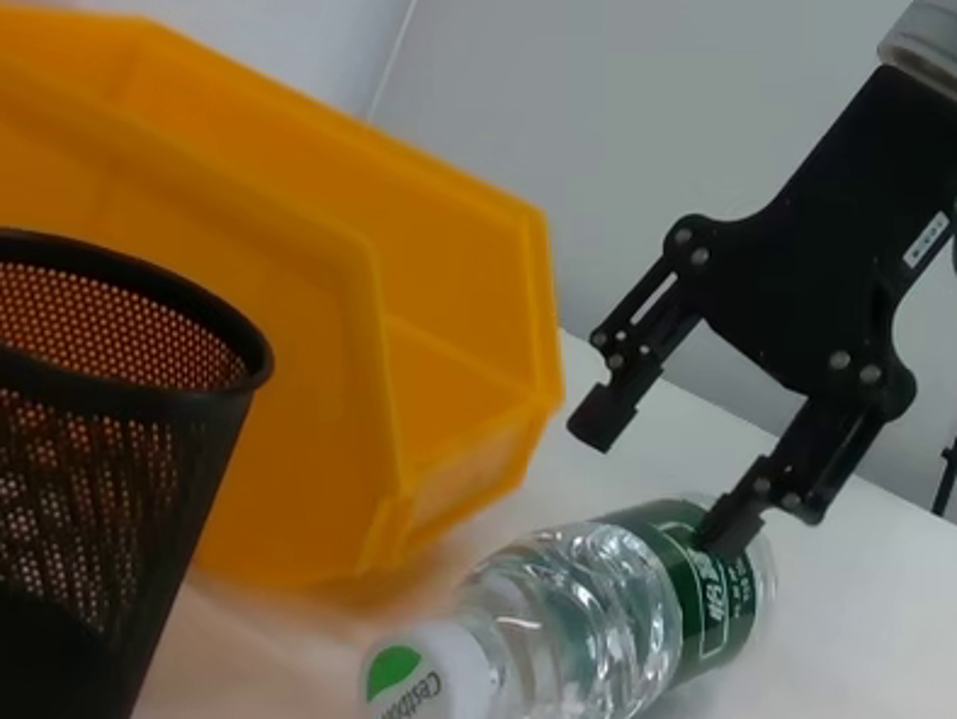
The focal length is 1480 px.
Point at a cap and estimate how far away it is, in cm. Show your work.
Location: (428, 678)
Endpoints: (367, 706), (493, 670)
Apparent size = √((493 − 367)² + (706 − 670)²) = 131 px
Physical size ≈ 3.3 cm
Depth = focal length × physical size / apparent size = 1480 × 3.3 / 131 = 37.3 cm
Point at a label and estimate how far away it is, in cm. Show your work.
Location: (715, 591)
Endpoints: (657, 502), (729, 658)
Apparent size = √((729 − 657)² + (658 − 502)²) = 172 px
Physical size ≈ 5.3 cm
Depth = focal length × physical size / apparent size = 1480 × 5.3 / 172 = 45.6 cm
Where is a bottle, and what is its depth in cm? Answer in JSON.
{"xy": [569, 630], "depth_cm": 40.5}
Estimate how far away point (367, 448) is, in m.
0.413
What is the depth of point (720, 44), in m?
0.853
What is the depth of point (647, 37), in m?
0.865
